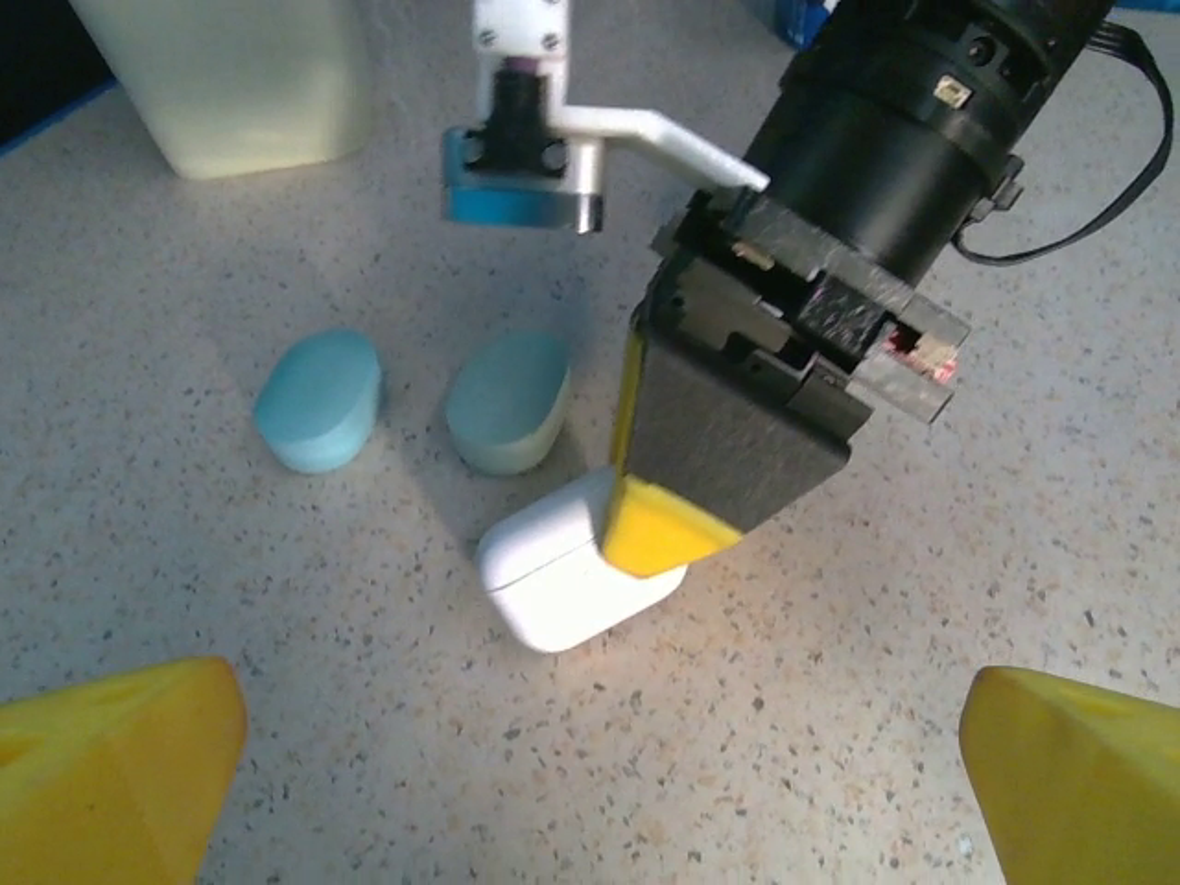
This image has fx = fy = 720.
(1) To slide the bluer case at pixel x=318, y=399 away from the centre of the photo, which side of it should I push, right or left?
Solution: right
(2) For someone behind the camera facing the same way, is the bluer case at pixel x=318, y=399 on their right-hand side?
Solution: no
